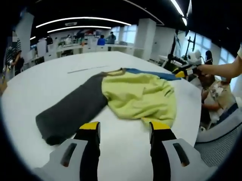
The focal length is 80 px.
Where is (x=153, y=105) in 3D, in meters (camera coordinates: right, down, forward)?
(0.077, 0.043, 0.202)

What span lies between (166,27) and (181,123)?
505.2cm

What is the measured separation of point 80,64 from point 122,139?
52.1cm

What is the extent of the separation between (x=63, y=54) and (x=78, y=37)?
1719 mm

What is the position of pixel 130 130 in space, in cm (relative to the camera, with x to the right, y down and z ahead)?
(1.4, 9.2, 15.9)

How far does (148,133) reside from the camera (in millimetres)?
154

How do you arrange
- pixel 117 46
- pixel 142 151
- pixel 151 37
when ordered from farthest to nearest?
pixel 151 37 > pixel 117 46 > pixel 142 151

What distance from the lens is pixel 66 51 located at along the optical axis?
3121mm

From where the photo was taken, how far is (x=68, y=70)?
38.2 centimetres

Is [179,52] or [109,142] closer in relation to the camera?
[109,142]

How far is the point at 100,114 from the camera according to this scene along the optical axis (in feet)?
0.612

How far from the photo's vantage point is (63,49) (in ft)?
5.098

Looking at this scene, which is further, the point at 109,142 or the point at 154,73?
the point at 154,73

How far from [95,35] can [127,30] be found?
2219 mm

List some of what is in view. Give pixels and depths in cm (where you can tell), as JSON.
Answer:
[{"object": "person", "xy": [215, 98]}, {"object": "dark grey sleeve", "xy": [71, 111], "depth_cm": 16.7}, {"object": "thin pale strip", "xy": [87, 69], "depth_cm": 41.6}, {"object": "white table", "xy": [49, 81]}, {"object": "blue sleeve", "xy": [163, 75], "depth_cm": 45.9}]

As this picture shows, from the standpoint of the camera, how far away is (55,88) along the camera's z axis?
231mm

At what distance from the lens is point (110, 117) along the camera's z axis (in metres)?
0.183

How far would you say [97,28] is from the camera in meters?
4.119
